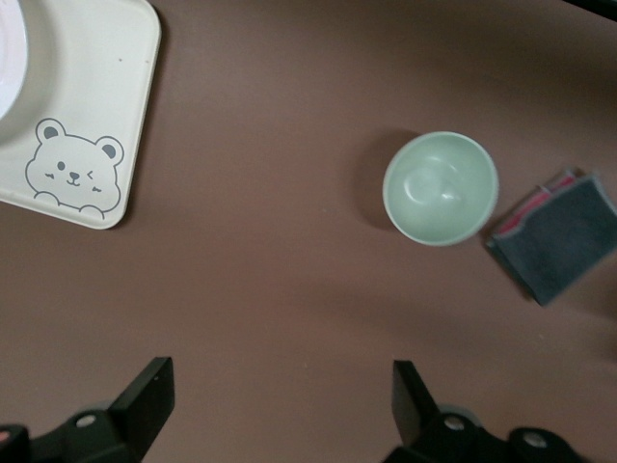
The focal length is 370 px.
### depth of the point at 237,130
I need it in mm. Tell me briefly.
435 mm, roughly.

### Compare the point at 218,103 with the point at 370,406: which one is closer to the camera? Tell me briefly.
The point at 218,103 is closest.

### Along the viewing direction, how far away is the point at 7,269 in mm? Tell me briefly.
Estimated at 475 mm.

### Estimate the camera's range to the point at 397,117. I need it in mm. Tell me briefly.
Roughly 430 mm from the viewpoint.

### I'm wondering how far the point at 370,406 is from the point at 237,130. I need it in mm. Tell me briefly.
Straight line: 405 mm.

